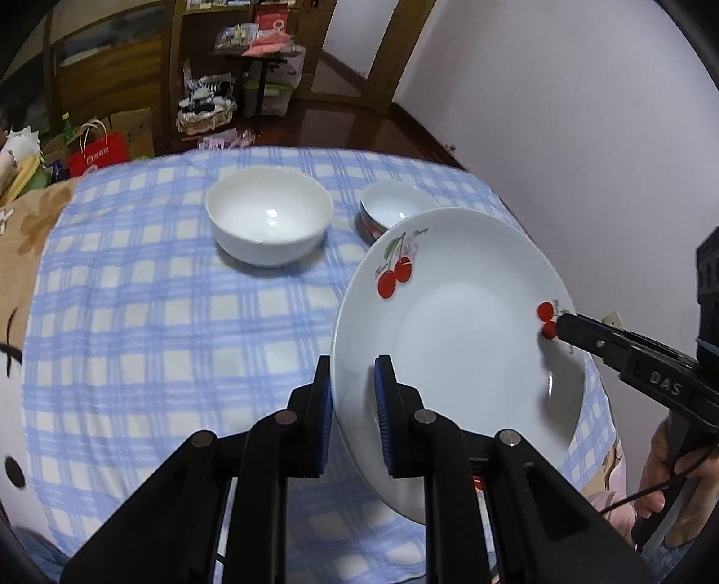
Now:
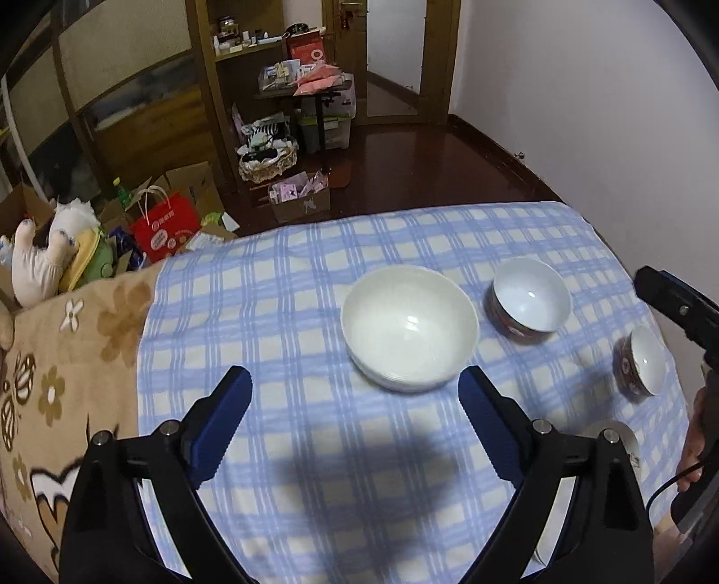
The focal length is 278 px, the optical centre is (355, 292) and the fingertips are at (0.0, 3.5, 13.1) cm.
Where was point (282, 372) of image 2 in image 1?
[156, 252]
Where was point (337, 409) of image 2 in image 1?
[193, 283]
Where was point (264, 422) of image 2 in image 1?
[130, 293]
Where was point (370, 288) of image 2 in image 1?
[241, 182]
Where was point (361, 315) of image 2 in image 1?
[229, 200]
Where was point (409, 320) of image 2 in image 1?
[275, 216]
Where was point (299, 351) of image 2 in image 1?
[175, 237]
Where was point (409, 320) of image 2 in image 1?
[275, 215]
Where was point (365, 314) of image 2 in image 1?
[234, 204]
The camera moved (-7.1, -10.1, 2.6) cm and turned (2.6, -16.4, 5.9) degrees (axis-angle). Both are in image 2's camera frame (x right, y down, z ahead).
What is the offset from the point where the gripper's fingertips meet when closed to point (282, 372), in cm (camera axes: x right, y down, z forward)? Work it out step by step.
Same point in image 1: (156, 252)
Lens distortion: too large to triangulate
Depth: about 28.9 cm
Right of the camera: about -8.0 cm
Down from the camera: about 8.8 cm
Offset = (right, down, depth) - fingertips = (-8.0, 8.8, 28.9) - (0.0, 3.5, 13.1) = (-8.0, 5.3, 15.8) cm
Between the fingers? no
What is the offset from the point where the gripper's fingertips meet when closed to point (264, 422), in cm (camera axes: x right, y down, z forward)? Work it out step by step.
Same point in image 1: (130, 293)
Lens distortion: too large to triangulate
Depth: about 25.6 cm
Right of the camera: about -9.5 cm
Down from the camera: about 13.5 cm
Offset = (right, down, depth) - fingertips = (-9.5, 13.5, 25.6) - (0.0, 3.5, 13.1) = (-9.5, 10.0, 12.5) cm
Between the fingers? no
